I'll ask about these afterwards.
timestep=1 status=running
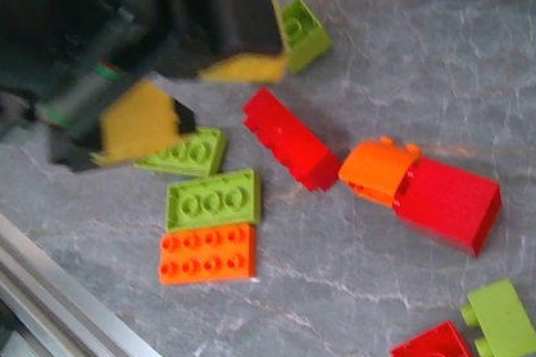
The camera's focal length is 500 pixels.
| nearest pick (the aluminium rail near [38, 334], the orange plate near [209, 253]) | orange plate |
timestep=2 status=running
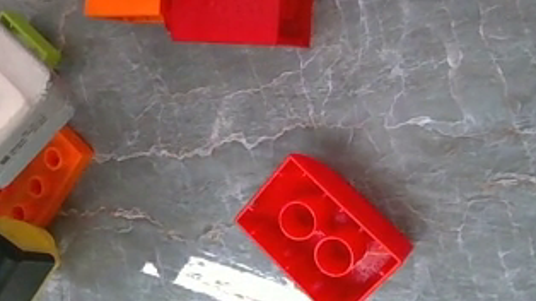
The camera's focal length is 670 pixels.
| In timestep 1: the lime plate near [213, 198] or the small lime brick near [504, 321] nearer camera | small lime brick |
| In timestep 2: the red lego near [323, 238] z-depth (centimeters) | 21.3 |
